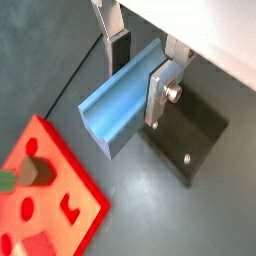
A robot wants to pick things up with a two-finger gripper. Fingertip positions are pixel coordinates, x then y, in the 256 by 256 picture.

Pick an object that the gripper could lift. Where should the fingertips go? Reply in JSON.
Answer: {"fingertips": [[36, 194], [42, 150]]}

